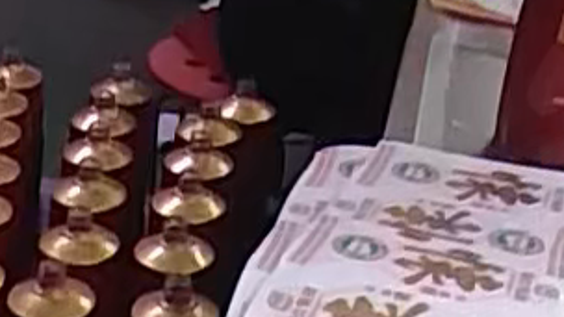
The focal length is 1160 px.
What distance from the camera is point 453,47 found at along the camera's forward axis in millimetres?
1178

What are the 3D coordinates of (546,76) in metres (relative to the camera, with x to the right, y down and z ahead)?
(0.206, -0.064, 0.925)

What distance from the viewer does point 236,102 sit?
1437 mm

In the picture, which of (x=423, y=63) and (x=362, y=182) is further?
(x=423, y=63)

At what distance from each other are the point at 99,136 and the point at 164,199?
0.151 meters

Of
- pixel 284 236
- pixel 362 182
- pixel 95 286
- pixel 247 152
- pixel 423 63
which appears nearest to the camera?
pixel 284 236

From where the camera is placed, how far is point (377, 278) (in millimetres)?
698

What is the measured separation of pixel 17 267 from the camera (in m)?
1.087

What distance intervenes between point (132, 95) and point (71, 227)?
1.264 ft

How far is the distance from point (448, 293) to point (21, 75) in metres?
0.851

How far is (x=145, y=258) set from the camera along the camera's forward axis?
110.1 centimetres

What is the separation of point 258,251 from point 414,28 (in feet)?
1.776

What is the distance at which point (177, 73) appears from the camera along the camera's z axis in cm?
172.2

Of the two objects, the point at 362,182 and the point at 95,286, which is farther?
the point at 95,286

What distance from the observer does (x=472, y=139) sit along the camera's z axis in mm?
993

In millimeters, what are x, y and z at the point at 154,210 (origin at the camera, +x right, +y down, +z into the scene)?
(-133, 55, 1211)

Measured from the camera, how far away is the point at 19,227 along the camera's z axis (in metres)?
1.129

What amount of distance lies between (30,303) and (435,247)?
1.347 feet

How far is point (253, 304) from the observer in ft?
2.192

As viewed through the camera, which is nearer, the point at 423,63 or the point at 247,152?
the point at 423,63

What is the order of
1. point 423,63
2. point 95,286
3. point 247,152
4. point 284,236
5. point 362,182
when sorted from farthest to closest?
point 247,152 → point 423,63 → point 95,286 → point 362,182 → point 284,236

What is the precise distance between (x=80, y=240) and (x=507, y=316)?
52.5 cm

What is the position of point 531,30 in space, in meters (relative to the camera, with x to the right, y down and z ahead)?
(0.202, -0.104, 0.959)
